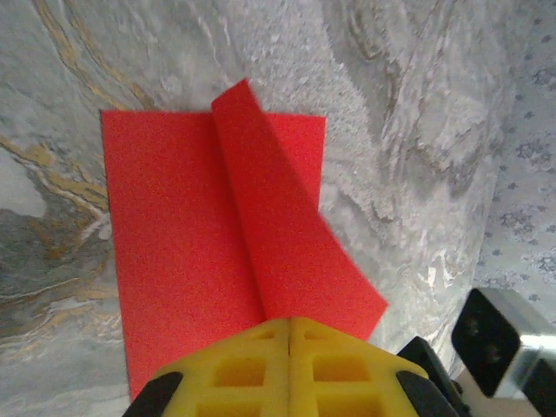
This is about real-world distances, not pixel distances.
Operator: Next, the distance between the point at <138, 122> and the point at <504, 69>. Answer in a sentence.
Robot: The point at <138, 122> and the point at <504, 69> sit about 45.9 centimeters from each other.
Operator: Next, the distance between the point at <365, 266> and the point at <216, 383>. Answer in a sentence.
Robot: The point at <365, 266> and the point at <216, 383> sit about 17.8 centimeters from each other.
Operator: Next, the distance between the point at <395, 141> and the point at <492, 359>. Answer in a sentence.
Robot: The point at <395, 141> and the point at <492, 359> sit about 13.5 centimeters from each other.
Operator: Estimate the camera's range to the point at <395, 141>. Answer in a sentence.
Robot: The camera is separated from the point at <395, 141> by 22.5 centimeters.
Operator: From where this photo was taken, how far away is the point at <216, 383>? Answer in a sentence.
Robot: From the viewpoint of this photo, the point at <216, 383> is 6.6 centimeters away.
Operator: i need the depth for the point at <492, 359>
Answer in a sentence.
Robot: Along the camera's viewing axis, the point at <492, 359> is 16.4 centimeters out.
